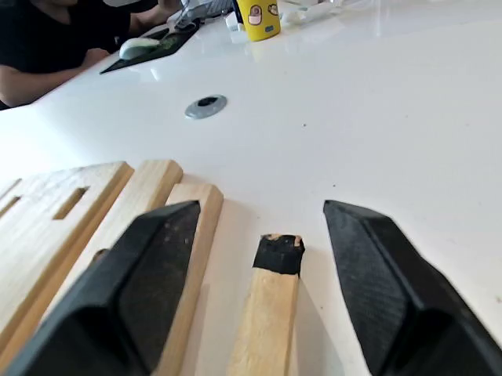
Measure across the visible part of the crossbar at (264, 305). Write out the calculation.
Physical span ≈ 2.4 cm
Edge pixels: (245, 303), (295, 310)
Span in pixels = √((295 − 245)² + (310 − 303)²) = 50 px
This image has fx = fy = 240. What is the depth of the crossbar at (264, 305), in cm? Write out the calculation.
Depth = focal length × physical span / span in pixels = 240 × 2.4 / 50 = 11.5 cm
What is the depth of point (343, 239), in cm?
8.3
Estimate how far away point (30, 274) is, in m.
0.14
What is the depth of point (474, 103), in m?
0.19
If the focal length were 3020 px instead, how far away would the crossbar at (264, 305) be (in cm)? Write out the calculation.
Depth = focal length × physical span / span in pixels = 3020 × 2.4 / 50 = 145.0 cm
